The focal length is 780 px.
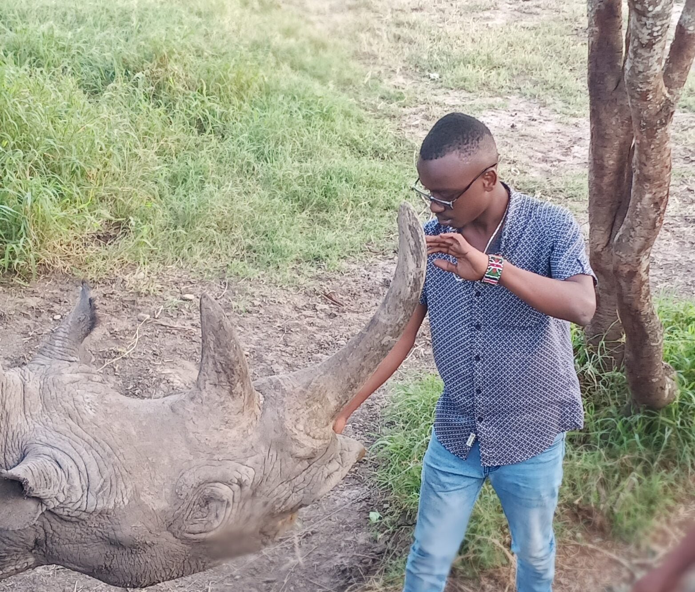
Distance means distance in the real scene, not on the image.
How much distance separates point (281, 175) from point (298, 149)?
513 millimetres

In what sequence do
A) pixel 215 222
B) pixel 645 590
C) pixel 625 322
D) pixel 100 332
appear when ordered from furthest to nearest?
pixel 215 222 → pixel 100 332 → pixel 625 322 → pixel 645 590

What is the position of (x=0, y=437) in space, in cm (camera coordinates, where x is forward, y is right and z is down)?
(194, -87, 35)

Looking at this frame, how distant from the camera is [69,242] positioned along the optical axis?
208 inches

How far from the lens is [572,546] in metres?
2.97

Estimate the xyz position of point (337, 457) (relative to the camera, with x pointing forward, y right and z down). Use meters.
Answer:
(2.06, -0.03, 0.43)

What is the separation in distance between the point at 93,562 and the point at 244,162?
15.1 feet

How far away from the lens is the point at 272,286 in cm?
524

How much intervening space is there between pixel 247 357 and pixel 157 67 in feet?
11.0

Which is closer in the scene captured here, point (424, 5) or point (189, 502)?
point (189, 502)

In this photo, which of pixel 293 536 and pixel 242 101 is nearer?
pixel 293 536

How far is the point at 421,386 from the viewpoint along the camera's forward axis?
405cm

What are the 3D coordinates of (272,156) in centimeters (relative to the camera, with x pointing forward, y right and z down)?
(639, -61, -114)

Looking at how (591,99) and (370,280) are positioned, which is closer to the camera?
(591,99)

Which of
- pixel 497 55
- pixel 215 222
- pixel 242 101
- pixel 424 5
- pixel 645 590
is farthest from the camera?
pixel 424 5

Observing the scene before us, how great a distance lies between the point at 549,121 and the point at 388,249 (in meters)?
2.76

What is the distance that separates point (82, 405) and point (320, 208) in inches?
165

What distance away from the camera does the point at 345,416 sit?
7.11 feet

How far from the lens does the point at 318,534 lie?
11.3 ft

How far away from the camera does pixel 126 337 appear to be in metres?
4.77

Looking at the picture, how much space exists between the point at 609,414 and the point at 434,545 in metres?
1.45

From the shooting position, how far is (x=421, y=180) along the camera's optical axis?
2.12 m

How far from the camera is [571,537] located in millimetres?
3039
